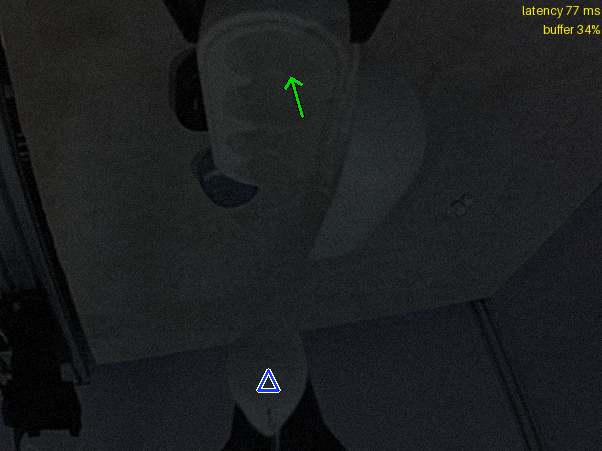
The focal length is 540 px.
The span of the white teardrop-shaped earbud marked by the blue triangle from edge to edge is 0.6 inches.
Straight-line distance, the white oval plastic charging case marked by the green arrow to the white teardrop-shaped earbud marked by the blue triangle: 2.2 inches.
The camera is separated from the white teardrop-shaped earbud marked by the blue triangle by 4.0 inches.
